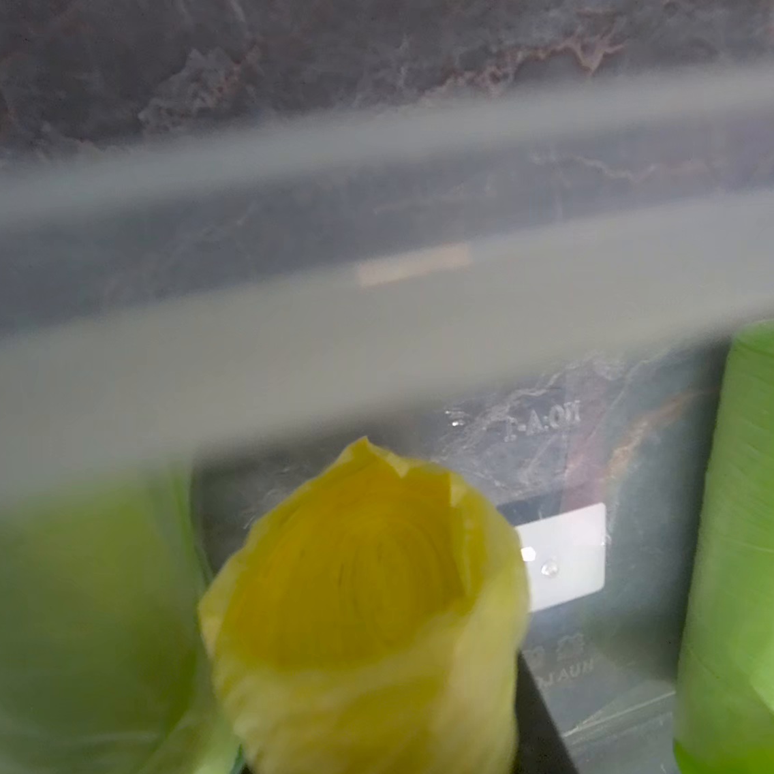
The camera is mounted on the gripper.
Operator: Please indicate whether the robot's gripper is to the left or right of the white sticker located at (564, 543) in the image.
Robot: left
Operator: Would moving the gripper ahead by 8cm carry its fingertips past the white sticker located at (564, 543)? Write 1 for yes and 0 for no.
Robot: 1
